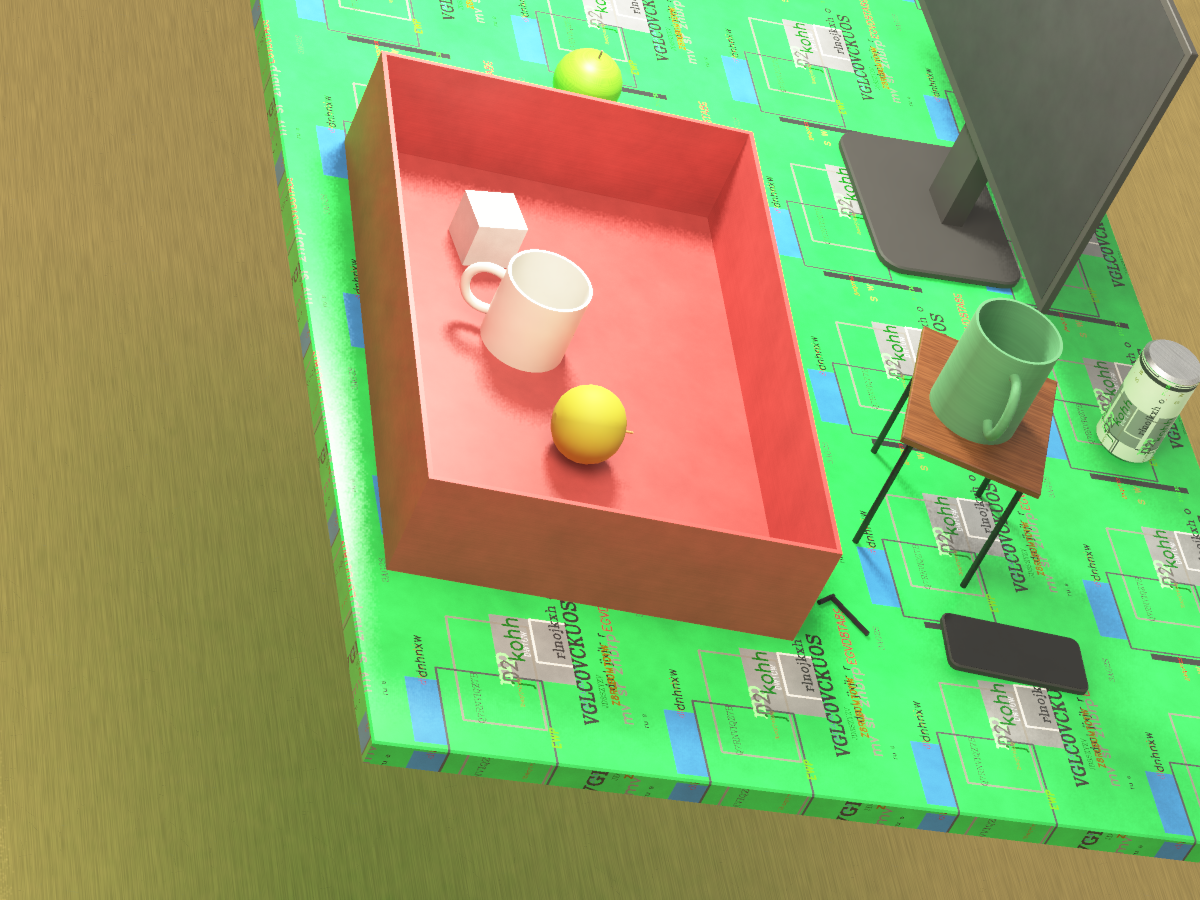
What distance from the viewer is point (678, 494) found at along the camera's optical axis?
373.5 cm

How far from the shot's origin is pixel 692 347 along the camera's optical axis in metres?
3.903

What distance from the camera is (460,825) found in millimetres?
4321

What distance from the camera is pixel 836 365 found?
3.971m

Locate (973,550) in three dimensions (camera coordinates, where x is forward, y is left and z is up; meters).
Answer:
(3.839, -0.367, -0.099)

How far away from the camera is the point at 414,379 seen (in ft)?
11.634

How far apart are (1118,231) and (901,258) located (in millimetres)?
1549

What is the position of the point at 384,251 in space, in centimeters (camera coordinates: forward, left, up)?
(372.3, 20.5, 18.9)

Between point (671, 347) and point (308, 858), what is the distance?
2.413 feet

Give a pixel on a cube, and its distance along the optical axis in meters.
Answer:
[487,228], 3.838 meters

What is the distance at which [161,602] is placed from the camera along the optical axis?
440.1 centimetres

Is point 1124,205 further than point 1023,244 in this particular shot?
Yes

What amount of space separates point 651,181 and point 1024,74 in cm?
40.2

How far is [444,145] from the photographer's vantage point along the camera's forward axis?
395.8 centimetres

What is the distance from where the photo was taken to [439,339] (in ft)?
12.376

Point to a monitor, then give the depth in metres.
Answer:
[1022,135], 4.027 metres

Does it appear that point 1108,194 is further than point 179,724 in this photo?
No

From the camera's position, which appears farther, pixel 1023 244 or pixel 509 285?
pixel 1023 244

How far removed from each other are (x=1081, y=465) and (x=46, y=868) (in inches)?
45.25
